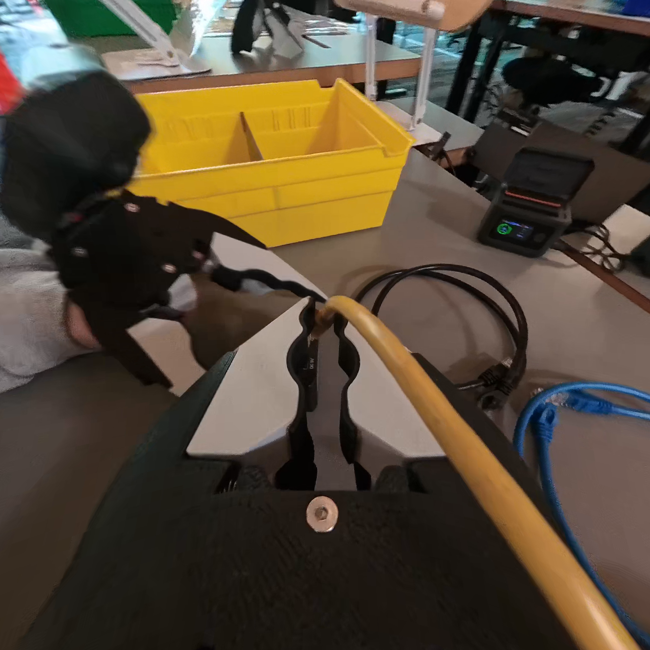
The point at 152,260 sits 16.5 cm from the camera.
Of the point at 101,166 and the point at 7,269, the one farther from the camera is the point at 7,269.
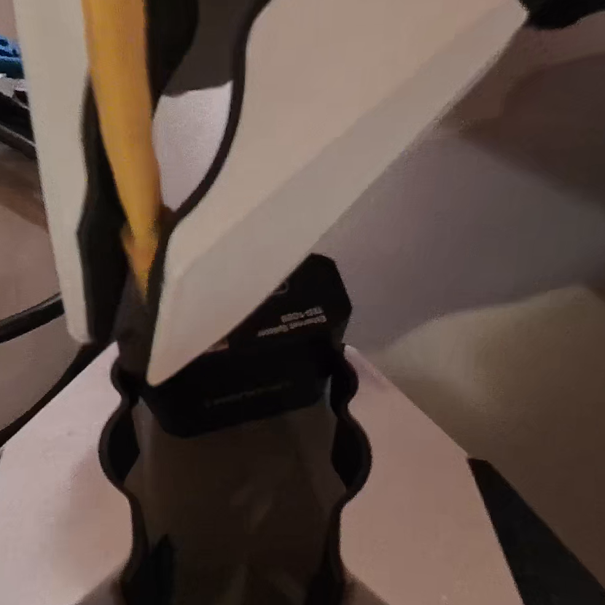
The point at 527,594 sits 6.6 cm from the camera.
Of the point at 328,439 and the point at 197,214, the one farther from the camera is the point at 328,439.
